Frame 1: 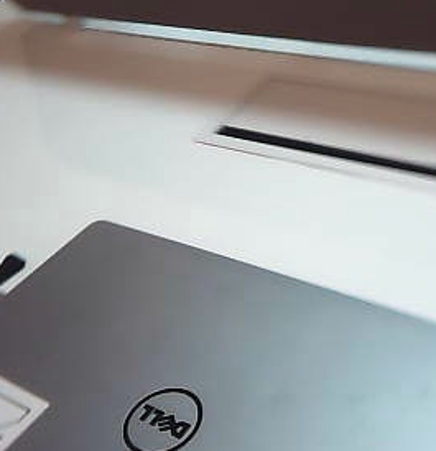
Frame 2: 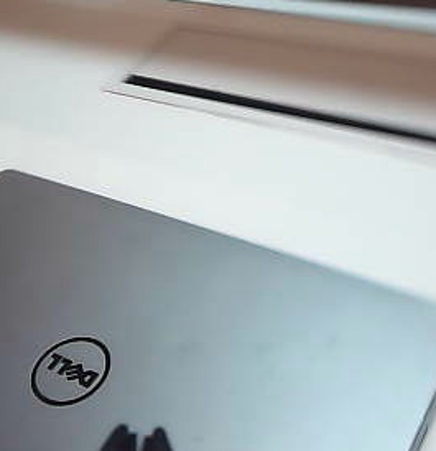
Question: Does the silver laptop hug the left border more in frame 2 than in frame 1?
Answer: yes

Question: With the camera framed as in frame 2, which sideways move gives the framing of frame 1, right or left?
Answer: left

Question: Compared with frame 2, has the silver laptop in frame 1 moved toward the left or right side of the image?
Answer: right

